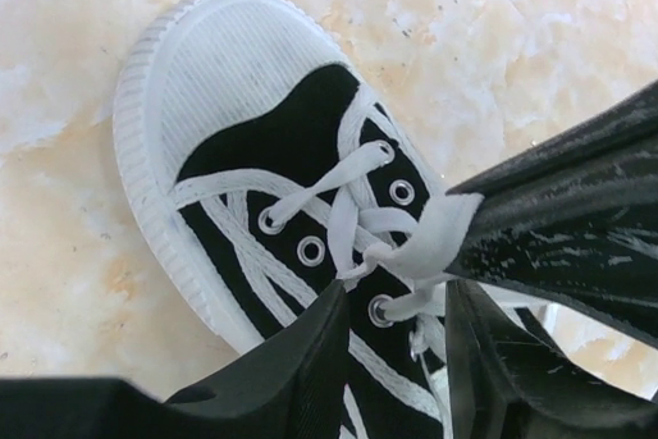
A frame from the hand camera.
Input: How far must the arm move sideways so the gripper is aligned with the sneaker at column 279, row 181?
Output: 3.9 centimeters left
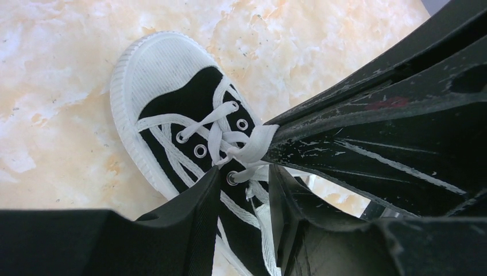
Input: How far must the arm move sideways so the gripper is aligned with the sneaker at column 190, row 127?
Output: 3.8 centimeters left
